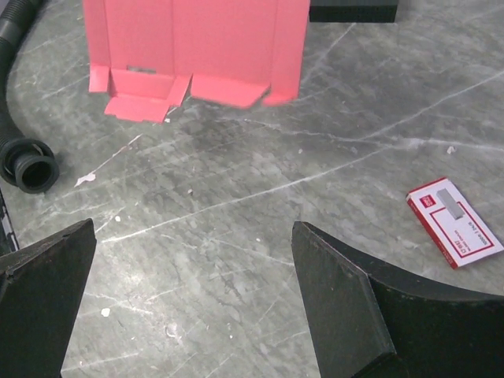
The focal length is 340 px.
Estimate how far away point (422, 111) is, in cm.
34.9
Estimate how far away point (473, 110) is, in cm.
33.3
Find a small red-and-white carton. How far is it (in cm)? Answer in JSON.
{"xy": [463, 236], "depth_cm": 28.0}
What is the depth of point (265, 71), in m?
0.261
